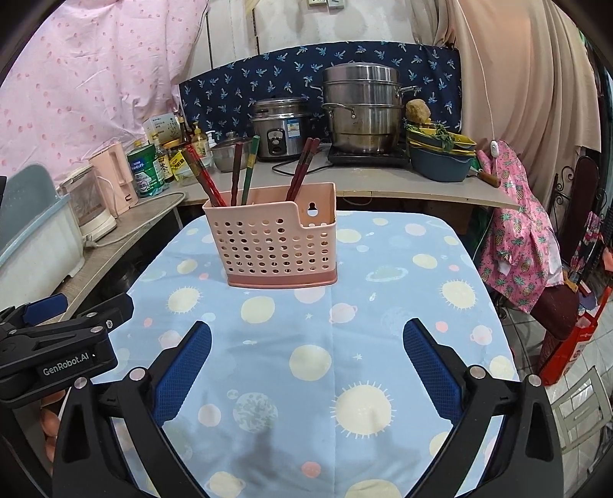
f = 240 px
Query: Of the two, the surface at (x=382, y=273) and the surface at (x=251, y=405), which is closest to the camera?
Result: The closer one is the surface at (x=251, y=405).
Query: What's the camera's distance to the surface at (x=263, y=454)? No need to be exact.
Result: 177mm or so.
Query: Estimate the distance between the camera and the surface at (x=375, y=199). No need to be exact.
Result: It's about 615mm away.
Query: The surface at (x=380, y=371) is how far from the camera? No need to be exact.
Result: It's 247mm away.
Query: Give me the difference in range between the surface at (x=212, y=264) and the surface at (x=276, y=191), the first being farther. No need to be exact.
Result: That's about 87mm.
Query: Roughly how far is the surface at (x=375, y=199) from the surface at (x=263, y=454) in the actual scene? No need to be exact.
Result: They're about 610mm apart.
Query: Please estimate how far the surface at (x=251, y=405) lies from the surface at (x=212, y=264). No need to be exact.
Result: That's roughly 286mm.
